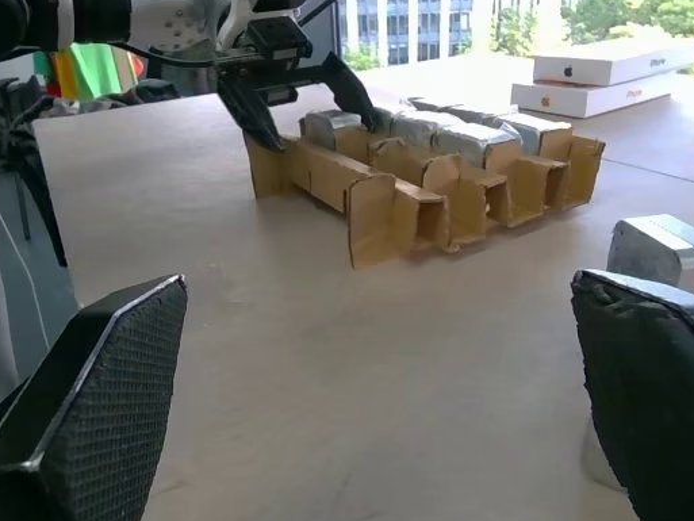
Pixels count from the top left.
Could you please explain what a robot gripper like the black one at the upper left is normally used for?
It is normally used for grasping, holding and moving objects.
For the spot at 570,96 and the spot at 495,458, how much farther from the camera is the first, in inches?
14.8
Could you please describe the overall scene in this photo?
A robot workspace is shown, with black gripper fingers at the lower edges and another robotic arm reaching in at the upper left. On the table is a brown cardboard structure with silvery blocks in it, and white boxes are stacked farther back. A window in the background shows greenery and a building.
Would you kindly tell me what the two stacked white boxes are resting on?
On the table
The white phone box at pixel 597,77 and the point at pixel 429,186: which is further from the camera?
white phone box
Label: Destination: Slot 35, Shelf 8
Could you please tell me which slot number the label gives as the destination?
The label gives slot 35 as the destination.
